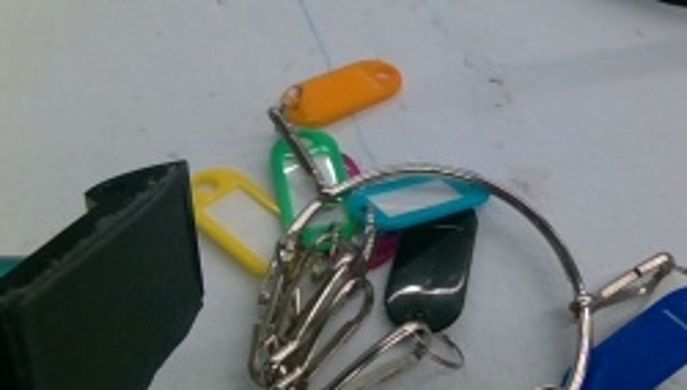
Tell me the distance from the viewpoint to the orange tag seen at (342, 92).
That's 213mm.
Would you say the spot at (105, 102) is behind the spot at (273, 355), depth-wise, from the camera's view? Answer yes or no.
Yes
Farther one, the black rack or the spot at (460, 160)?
This photo doesn't show any black rack.
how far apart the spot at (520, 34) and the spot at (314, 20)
My estimate is 89mm.
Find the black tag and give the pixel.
(438, 267)
